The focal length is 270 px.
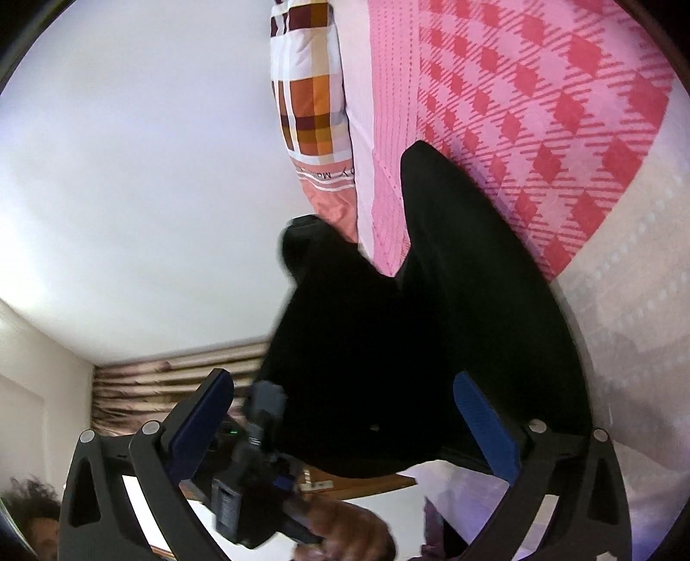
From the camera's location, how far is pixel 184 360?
1.406m

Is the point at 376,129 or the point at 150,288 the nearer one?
the point at 376,129

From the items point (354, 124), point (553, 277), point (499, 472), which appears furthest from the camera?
point (354, 124)

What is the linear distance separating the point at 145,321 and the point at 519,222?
4.899 feet

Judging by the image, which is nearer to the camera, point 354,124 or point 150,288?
point 354,124

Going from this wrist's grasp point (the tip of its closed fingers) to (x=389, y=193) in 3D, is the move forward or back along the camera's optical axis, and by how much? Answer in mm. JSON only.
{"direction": "forward", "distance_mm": 189}

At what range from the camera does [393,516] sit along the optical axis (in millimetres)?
1039

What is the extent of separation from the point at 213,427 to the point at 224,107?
0.666 m

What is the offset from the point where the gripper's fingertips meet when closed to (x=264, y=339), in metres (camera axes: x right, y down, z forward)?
(-0.458, 0.238, 1.330)

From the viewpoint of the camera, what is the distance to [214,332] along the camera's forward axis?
1.296 m

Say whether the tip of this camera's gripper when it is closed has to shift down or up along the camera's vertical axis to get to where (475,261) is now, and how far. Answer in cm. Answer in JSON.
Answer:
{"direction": "up", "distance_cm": 5.1}

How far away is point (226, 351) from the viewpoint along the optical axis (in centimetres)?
144.1

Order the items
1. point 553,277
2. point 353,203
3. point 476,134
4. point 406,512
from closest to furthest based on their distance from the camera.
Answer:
point 553,277 → point 476,134 → point 353,203 → point 406,512

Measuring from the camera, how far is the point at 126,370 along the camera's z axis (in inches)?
53.74

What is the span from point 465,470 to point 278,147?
740mm

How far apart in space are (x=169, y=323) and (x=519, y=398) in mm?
1431

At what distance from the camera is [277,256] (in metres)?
0.948

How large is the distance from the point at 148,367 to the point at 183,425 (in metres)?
1.872

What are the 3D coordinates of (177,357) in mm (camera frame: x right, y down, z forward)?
(-1056, 419, 1412)

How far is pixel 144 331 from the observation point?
1.148m

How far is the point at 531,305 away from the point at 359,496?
1534 mm

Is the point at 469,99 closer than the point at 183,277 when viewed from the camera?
Yes

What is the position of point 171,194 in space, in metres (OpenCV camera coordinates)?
(-0.506, -0.288, 0.622)

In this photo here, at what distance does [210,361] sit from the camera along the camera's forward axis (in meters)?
1.413

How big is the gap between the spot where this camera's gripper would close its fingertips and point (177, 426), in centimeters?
8.5

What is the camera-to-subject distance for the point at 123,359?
1359 mm

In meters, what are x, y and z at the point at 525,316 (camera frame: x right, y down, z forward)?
(0.074, 0.010, 0.089)
